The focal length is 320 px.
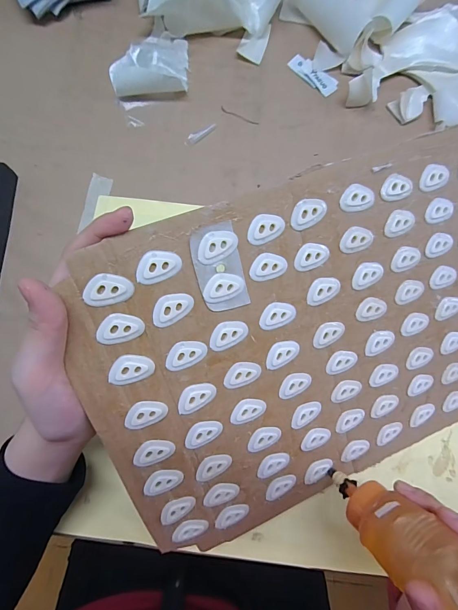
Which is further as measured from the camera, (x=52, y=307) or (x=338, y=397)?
(x=338, y=397)

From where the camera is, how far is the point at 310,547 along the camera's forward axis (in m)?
0.267

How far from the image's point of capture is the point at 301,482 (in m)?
0.253

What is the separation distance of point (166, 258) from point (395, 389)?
209 millimetres

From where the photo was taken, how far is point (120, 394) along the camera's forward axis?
7.72 inches

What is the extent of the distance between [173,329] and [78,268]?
6.3 centimetres

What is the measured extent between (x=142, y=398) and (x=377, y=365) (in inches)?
6.94

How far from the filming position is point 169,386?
0.665ft

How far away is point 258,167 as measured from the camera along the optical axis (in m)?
0.345

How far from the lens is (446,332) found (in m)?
0.261

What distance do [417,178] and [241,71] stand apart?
0.263m

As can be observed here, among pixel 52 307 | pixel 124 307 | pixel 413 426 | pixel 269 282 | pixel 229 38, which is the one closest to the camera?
pixel 52 307

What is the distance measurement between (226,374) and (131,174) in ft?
0.837

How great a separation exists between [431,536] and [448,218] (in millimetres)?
209

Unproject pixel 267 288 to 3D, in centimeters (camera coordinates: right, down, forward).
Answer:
(2.5, -1.1, 21.0)

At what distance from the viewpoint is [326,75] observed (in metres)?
0.372

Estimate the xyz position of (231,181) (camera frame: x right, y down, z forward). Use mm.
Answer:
(3, -131, 341)

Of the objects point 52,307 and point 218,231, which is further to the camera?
point 218,231

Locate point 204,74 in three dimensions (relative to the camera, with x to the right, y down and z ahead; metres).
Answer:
(-0.028, -0.265, 0.371)

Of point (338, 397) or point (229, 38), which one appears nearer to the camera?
point (338, 397)

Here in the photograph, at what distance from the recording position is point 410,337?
0.252m

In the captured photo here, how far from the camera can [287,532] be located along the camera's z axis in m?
0.274

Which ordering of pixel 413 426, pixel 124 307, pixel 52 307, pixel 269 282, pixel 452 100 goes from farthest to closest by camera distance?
pixel 452 100
pixel 413 426
pixel 269 282
pixel 124 307
pixel 52 307
